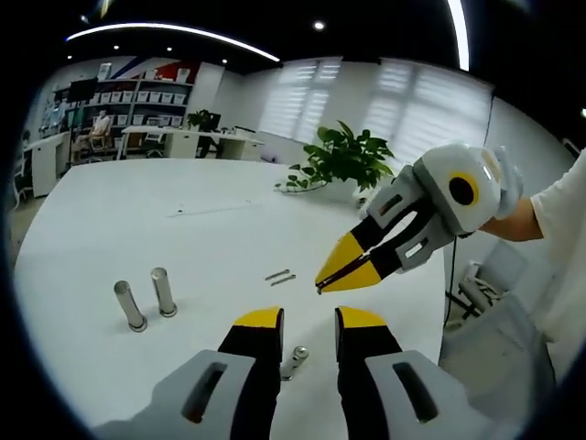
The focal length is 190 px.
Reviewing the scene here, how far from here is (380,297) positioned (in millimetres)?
340

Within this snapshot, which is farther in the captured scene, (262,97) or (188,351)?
(262,97)

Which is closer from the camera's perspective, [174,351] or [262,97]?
[174,351]

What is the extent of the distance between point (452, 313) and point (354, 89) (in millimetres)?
3262

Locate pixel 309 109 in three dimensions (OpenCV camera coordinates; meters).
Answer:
(0.057, -1.973, 2.943)

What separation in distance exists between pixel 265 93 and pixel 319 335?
4.783 m

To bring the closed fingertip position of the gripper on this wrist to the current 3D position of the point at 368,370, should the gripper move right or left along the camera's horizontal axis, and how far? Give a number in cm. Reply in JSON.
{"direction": "right", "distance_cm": 1.8}

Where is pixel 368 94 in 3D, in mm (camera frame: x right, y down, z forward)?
(892, -1854, 2243)

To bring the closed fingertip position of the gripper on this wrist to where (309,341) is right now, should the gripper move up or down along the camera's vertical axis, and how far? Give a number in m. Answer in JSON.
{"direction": "down", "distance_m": 0.092}

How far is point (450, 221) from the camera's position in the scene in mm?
133

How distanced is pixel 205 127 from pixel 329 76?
90.37 inches

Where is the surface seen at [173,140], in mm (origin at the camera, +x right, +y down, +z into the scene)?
(-1846, -1147, 2035)

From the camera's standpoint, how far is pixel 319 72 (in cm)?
273.1

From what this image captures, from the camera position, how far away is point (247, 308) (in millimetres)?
233

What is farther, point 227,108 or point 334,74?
point 227,108

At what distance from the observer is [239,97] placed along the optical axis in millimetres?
4337

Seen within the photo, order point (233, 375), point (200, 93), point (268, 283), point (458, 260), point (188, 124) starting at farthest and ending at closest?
point (200, 93)
point (188, 124)
point (458, 260)
point (268, 283)
point (233, 375)

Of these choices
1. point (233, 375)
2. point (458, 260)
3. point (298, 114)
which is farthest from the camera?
point (298, 114)

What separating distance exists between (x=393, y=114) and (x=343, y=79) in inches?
43.52

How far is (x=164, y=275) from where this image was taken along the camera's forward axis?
6.07 inches

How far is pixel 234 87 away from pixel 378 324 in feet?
19.786

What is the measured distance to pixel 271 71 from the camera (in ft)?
11.580

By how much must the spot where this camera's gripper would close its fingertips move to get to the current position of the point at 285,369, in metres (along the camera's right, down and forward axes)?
(-0.027, 0.099, 0.049)

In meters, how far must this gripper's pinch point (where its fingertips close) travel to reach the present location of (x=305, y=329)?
0.143

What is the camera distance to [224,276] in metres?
0.270

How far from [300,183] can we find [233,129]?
354.8cm

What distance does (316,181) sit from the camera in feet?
2.568
